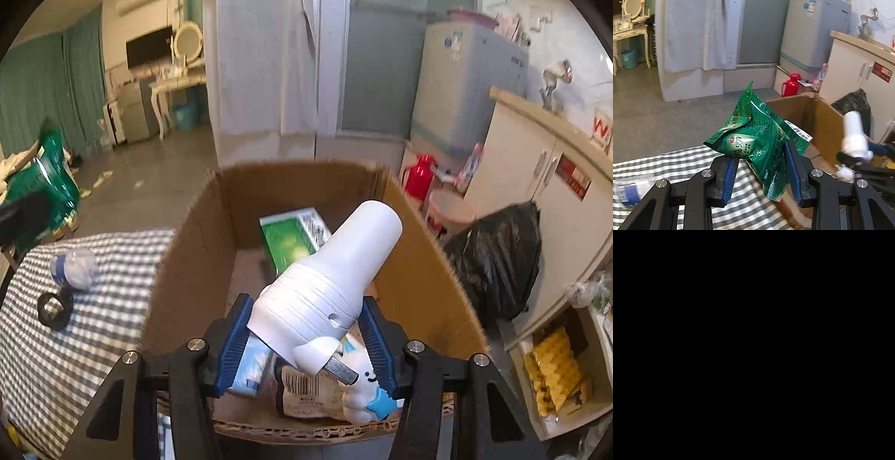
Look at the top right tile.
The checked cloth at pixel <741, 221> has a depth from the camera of 23.0 centimetres.
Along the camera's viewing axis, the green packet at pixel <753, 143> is 9.9 centimetres out.
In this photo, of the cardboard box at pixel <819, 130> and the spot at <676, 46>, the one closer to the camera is the cardboard box at pixel <819, 130>.
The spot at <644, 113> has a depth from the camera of 117.1 centimetres.
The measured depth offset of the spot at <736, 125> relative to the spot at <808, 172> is 2.7 centimetres.
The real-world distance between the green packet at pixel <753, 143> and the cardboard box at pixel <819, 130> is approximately 38.3 centimetres.
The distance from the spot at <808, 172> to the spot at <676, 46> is 129.5 centimetres.
